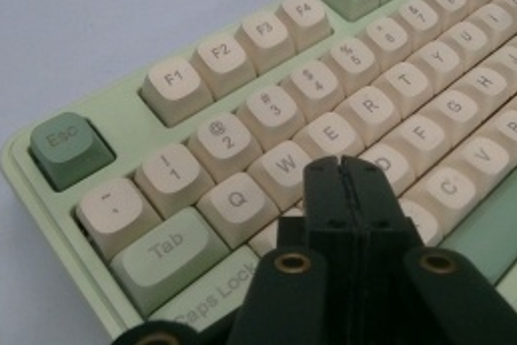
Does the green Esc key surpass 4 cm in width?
No.
